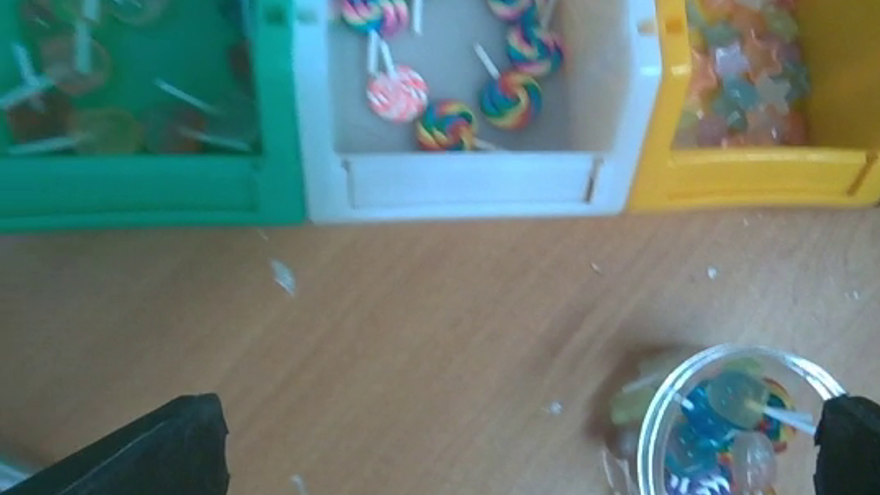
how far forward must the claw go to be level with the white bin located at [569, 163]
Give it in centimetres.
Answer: Close to 15.2cm.
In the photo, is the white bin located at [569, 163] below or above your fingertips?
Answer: In the photo, the white bin located at [569, 163] is above the fingertips.
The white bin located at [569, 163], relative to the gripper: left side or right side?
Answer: I'm going with right.
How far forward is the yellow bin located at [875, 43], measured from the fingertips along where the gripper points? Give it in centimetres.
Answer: Looks like 20.1cm.
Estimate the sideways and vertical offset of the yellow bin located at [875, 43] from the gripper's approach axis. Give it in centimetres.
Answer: You'd move 14.9cm right and 2.1cm up.
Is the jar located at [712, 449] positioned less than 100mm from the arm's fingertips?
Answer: No.
